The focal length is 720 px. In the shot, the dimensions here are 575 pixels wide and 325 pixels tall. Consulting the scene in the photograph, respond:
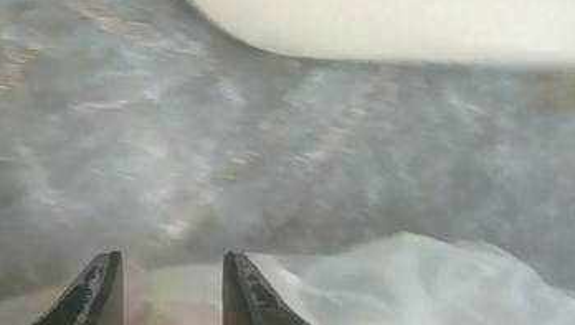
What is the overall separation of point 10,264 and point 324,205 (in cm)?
12.0

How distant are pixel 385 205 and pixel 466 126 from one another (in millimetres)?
64

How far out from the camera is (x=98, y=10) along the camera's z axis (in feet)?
0.630

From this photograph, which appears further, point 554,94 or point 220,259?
point 554,94

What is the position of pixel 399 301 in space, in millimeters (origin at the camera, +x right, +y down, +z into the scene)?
(39, 50, 264)

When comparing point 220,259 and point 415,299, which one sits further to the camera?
point 415,299

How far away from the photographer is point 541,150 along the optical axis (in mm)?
375

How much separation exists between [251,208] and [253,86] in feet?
0.131

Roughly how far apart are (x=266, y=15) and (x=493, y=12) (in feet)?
0.211

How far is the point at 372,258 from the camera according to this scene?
275mm

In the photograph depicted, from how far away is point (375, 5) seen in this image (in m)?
0.160

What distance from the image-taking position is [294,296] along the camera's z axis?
236mm

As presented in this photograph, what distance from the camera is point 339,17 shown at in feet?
0.567

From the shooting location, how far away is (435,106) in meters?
0.308

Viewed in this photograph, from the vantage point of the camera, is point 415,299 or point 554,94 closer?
point 415,299

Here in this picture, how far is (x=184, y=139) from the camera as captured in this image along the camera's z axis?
0.215 m

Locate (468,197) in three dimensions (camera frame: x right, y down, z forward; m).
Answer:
(0.078, 0.015, 0.329)

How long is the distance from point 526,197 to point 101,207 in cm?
23.8

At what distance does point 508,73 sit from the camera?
348mm

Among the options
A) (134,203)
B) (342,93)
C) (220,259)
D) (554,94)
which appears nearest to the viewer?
(134,203)

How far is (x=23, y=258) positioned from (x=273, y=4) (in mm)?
91

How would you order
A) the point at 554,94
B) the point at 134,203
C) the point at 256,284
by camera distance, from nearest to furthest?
the point at 256,284
the point at 134,203
the point at 554,94

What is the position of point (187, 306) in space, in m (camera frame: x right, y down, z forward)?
(-0.029, 0.041, 0.201)
